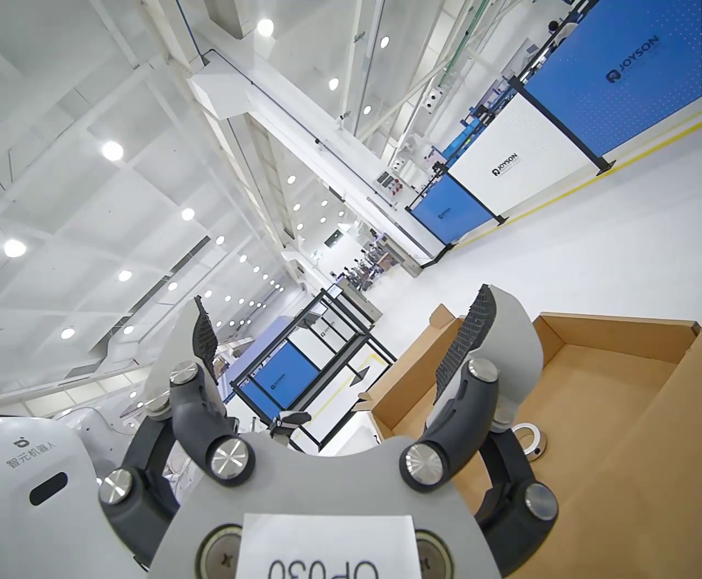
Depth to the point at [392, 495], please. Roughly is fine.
About 6cm from the camera.
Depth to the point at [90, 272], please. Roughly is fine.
About 359cm from the camera.
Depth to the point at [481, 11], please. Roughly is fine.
About 344cm from the camera.
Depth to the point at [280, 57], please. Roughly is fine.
About 316cm from the camera.
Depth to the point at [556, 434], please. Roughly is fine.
About 32cm from the camera.
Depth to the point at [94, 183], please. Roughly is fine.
About 285cm from the camera.
